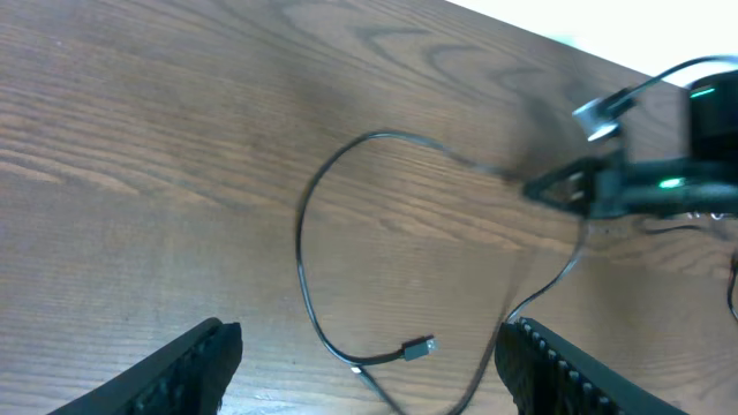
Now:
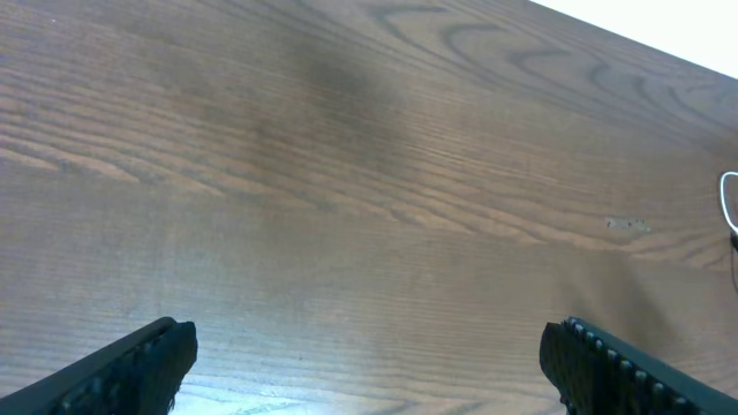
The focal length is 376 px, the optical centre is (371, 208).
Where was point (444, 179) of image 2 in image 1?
[430, 189]
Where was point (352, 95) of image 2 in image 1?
[341, 111]
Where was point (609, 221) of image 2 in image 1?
[587, 228]
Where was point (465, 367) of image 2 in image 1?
[453, 369]
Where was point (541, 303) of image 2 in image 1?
[525, 307]
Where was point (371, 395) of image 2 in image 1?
[362, 398]
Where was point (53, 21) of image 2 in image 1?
[59, 44]
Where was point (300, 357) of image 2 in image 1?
[293, 361]
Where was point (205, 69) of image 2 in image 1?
[203, 88]
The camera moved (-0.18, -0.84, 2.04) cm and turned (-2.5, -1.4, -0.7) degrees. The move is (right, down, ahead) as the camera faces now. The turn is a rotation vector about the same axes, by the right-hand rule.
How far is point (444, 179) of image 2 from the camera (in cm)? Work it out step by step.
Same point in image 1: (430, 189)
Lens distortion: small
With the camera's turn undone = (430, 189) rotated by (2.5, 1.4, 0.7) degrees = (440, 173)
Disparity in y = 173 - 179 = -6 px, too small to triangulate
Depth by eye ≈ 43.3 cm
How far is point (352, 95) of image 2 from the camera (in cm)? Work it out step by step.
Same point in image 1: (341, 111)
Lens distortion: small
With the camera's turn undone = (341, 111) rotated by (2.5, 1.4, 0.7) degrees = (351, 93)
Disparity in y = 93 - 95 = -2 px, too small to triangulate
Depth by eye ≈ 41.6 cm
